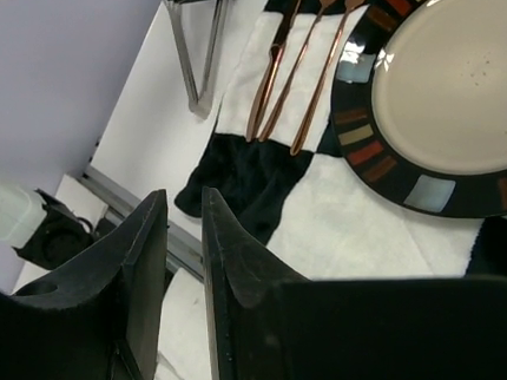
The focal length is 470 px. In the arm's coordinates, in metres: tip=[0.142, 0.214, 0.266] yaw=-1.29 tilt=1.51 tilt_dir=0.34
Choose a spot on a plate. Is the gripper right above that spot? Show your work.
Plate: at (453, 90)
Spot straight below the gripper: (477, 319)
Error right in the image: about 0.038 m (measured parallel to the ground, though from here the point appears left of the landing spot)
Error up in the image: about 0.153 m
Image right, in the arm's axes = (cos(yaw), sin(yaw)) = (cos(-1.29), sin(-1.29)) = (0.277, -0.961)
Image up, in the arm's axes = (-sin(yaw), cos(yaw)) = (0.961, 0.277)
Move = error right * image right + error up * image up = 0.038 * (0.277, -0.961) + 0.153 * (0.961, 0.277) = (0.158, 0.006) m
Target = tip + move = (0.142, 0.214) + (0.158, 0.006) = (0.300, 0.220) m
Distance to move = sqrt(0.158^2 + 0.006^2) = 0.158 m
Lined up (within 0.02 m)? 0.158 >= 0.02, so no
